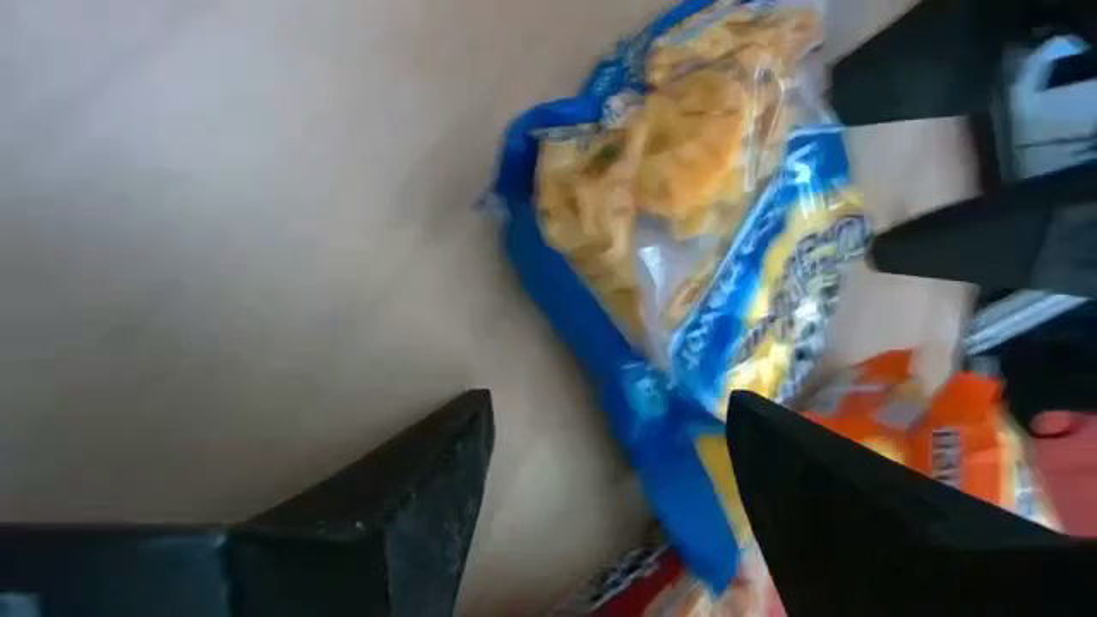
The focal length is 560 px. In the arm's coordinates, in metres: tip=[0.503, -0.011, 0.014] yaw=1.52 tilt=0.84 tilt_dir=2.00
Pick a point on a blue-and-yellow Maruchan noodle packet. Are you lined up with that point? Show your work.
Blue-and-yellow Maruchan noodle packet: pixel (688, 293)
Going straight down, the gripper lands at: (603, 411)
Gap right in the picture ≈ 0.010 m
Gap up in the picture ≈ 0.023 m
Picture right, in the arm's axes = (cos(yaw), sin(yaw)) = (cos(1.52), sin(1.52)) = (0.051, 0.999)
Picture up, in the arm's axes = (-sin(yaw), cos(yaw)) = (-0.999, 0.051)
Move = gap right × picture right + gap up × picture up = 0.010 × (0.051, 0.999) + 0.023 × (-0.999, 0.051) = (-0.022, 0.011) m
Goal = tip + move = (0.503, -0.011) + (-0.022, 0.011) = (0.481, 0.000) m
Distance to move = √((-0.022)² + 0.011²) = 0.025 m
Lined up (within 0.02 m)? 0.025 ≥ 0.02, so no
